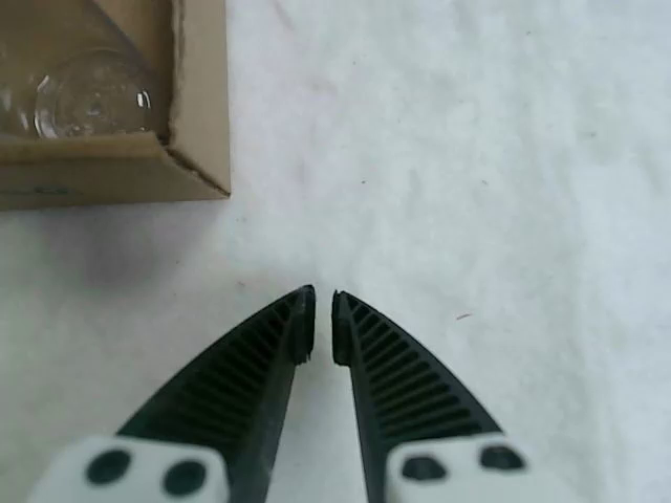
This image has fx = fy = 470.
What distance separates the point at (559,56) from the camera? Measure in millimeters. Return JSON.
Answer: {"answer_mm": 191}
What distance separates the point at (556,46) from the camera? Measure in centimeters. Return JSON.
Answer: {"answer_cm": 19.1}
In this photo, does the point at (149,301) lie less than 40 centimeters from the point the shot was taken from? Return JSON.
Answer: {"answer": true}
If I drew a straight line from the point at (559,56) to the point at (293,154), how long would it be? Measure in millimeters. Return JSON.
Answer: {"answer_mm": 114}
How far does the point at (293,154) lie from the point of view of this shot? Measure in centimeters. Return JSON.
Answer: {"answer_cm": 18.5}
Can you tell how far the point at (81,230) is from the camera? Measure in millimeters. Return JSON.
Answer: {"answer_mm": 180}
